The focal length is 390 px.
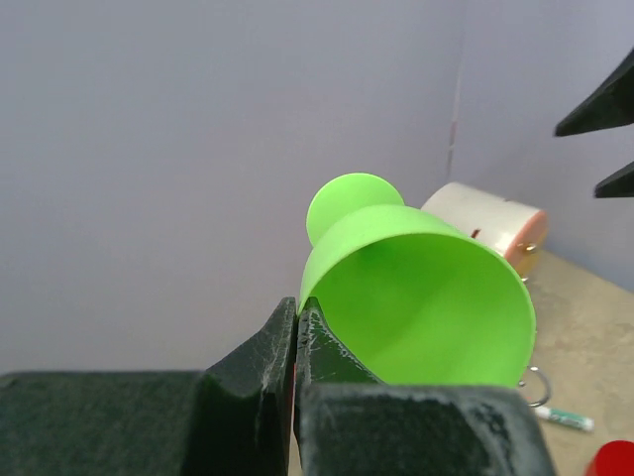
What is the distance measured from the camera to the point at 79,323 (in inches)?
22.22

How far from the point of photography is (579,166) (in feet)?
2.573

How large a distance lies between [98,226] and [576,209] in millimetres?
918

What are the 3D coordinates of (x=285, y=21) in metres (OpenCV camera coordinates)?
(-0.054, -0.325, 0.566)

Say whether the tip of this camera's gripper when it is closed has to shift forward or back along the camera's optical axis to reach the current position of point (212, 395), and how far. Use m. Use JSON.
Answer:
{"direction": "back", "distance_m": 0.110}

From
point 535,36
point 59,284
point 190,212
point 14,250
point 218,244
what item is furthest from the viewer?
point 535,36

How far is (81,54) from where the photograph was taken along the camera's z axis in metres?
0.429

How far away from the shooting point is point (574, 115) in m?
0.356

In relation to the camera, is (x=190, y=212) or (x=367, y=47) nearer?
(x=190, y=212)

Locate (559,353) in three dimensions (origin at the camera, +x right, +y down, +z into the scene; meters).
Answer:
(0.443, 0.209, 0.711)

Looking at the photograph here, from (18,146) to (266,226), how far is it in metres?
0.387

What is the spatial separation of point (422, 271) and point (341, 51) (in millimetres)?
576

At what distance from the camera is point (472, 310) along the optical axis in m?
0.162

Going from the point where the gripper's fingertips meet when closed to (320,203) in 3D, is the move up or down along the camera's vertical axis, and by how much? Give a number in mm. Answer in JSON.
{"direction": "up", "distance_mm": 52}

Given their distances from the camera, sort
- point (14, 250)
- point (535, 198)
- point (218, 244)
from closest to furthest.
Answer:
point (14, 250) < point (218, 244) < point (535, 198)

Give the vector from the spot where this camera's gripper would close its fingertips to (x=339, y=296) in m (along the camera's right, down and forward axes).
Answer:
(0.017, 0.002, 0.045)

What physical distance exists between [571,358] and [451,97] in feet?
2.025

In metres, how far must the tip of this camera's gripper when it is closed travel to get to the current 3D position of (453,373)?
0.071

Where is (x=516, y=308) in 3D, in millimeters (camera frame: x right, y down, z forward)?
(70, 24, 138)

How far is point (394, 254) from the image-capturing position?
0.201 m

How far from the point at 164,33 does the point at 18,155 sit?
22.3cm

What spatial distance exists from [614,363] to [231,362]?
83.5cm

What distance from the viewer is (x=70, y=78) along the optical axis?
432mm

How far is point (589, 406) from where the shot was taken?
63.7cm

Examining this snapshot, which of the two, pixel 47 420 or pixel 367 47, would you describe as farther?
pixel 367 47

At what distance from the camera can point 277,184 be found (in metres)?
0.695

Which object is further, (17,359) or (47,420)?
(17,359)
